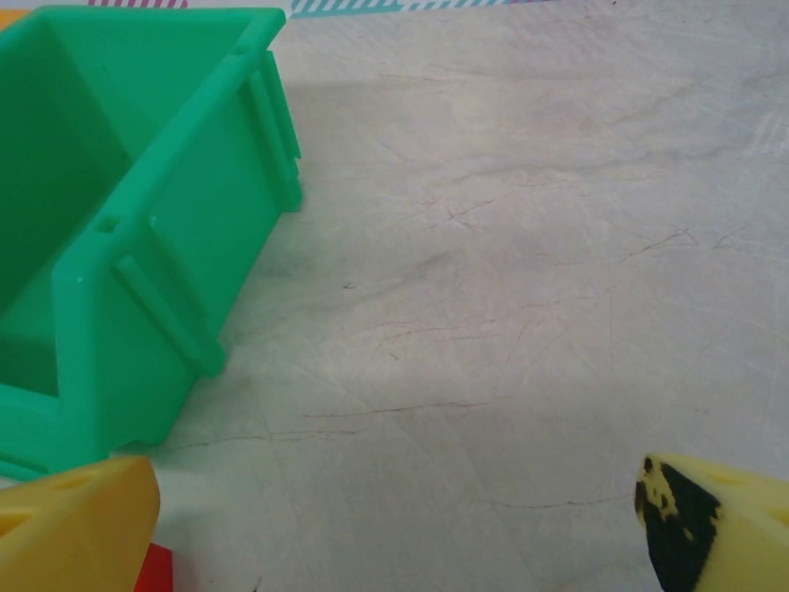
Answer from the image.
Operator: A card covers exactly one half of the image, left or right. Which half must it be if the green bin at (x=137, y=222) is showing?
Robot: Right.
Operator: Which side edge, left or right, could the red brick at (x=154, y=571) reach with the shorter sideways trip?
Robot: Left.
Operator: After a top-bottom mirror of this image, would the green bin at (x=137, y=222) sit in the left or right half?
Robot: Left.
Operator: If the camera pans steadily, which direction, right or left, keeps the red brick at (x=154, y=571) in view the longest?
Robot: Left.
